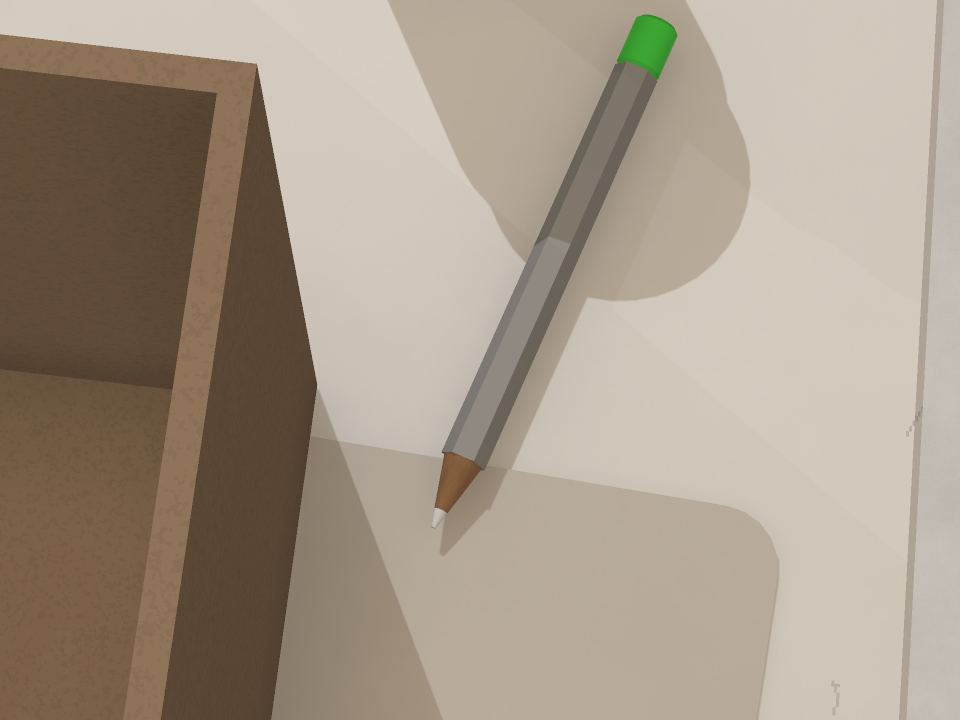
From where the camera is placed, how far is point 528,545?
0.744 metres

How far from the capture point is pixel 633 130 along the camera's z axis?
2.506ft

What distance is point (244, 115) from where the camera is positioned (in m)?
0.539

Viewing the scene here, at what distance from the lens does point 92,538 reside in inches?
29.20

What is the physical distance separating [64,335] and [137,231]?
9.3 cm

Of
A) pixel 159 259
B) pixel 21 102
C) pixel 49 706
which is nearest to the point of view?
pixel 21 102

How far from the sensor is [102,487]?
0.745 m

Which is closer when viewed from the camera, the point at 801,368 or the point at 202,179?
the point at 202,179

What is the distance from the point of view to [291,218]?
0.766m

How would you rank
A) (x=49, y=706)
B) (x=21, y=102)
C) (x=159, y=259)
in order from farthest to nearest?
(x=49, y=706) > (x=159, y=259) > (x=21, y=102)

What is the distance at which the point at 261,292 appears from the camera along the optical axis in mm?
595

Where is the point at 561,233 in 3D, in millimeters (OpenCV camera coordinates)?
(19, -30, 753)

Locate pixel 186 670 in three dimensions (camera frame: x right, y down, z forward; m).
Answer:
(-0.050, 0.053, 0.543)

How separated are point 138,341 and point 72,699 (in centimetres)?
8.6

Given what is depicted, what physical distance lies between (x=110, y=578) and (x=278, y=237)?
0.151 meters

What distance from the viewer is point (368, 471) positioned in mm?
749

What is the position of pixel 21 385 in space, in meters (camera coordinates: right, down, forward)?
(-0.108, 0.006, 0.751)

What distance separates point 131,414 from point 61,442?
0.018 meters

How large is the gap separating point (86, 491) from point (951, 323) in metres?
0.955

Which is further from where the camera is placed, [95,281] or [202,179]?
[95,281]

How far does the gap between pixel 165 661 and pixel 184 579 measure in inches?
0.60

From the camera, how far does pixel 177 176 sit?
58.8cm
